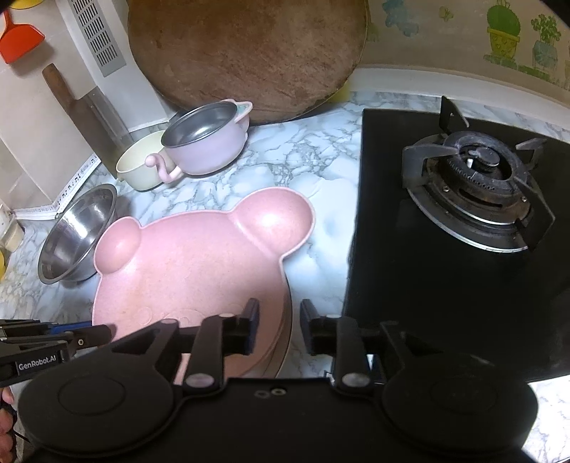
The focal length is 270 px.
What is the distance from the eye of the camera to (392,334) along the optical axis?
0.08 m

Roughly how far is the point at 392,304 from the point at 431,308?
3.6cm

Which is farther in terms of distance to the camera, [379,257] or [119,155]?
[119,155]

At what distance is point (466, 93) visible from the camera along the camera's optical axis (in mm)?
363

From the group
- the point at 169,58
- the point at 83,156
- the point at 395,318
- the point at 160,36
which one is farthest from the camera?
the point at 83,156

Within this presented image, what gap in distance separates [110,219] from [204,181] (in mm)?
150

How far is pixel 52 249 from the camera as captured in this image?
1.081ft

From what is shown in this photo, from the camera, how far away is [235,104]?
1.169 feet

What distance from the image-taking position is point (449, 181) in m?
0.24

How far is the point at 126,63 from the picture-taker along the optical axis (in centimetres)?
35.1

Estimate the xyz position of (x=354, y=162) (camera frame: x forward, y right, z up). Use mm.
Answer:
(329, 97, 105)

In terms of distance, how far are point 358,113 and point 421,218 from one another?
25.1cm

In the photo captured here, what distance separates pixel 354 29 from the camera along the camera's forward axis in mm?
265

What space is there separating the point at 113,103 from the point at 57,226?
0.951 feet

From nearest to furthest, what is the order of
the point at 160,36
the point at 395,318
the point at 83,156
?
1. the point at 395,318
2. the point at 160,36
3. the point at 83,156

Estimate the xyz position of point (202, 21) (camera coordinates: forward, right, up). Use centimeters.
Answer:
(27.8, -11.5, 32.7)

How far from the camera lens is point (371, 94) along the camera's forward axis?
43.7 centimetres

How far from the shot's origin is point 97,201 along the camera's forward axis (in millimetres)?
372

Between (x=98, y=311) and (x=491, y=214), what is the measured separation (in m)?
0.41

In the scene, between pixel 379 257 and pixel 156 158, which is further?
pixel 156 158

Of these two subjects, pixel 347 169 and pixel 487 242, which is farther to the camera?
pixel 347 169

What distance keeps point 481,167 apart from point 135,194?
0.52 metres

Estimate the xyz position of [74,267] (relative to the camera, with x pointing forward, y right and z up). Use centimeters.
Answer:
(26.1, -26.0, -3.2)
